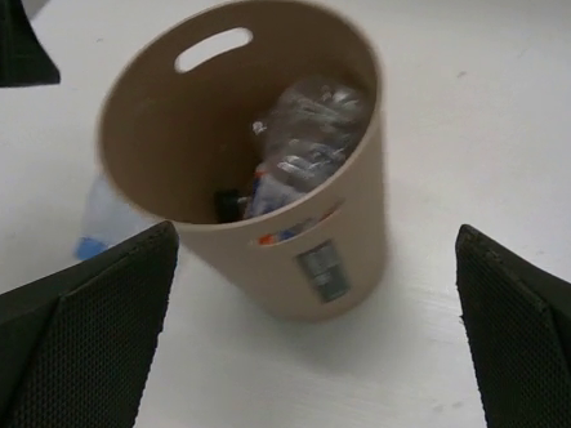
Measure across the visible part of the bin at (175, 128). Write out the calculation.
True size: about 17.9 cm
Edge pixels: (104, 165), (383, 157)
Apparent size = sqrt((383 - 104)^2 + (165 - 157)^2) = 279 px
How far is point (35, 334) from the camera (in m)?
0.081
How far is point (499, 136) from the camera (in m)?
0.571
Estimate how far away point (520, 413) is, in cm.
9.7
